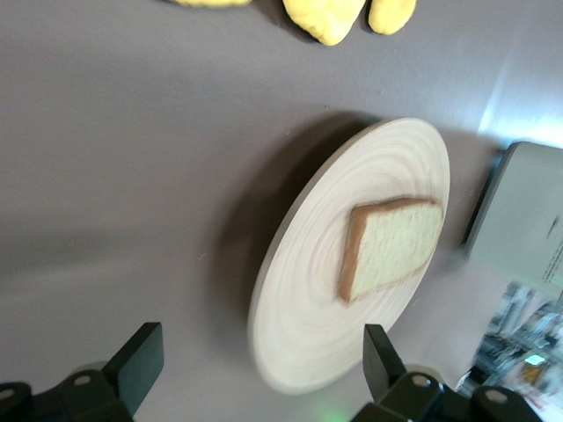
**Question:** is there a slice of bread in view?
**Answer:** Yes, there is.

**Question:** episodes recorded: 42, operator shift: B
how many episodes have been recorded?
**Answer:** 42 episodes have been recorded.

**Question:** What's the approach-axis offset to the toast @ (391, 247) from the fingertips? Roughly is fine.
**Answer:** Measured along the approach axis, the fingertips are short of the toast @ (391, 247) by 21 centimeters.

**Question:** How much lateral travel brings the tool tip in line with the toast @ (391, 247)? Roughly is fine.
**Answer:** To line the gripper up with the toast @ (391, 247), it needs to move 13 centimeters to the right.

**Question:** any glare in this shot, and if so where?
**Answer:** Yes, there's a bright glare at the upper right edge.

**Question:** The plate @ (308, 326) is on the left or the right of the end effector?
**Answer:** To reach the plate @ (308, 326), the hand has to go right.

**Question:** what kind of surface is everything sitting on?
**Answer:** a smooth grey surface

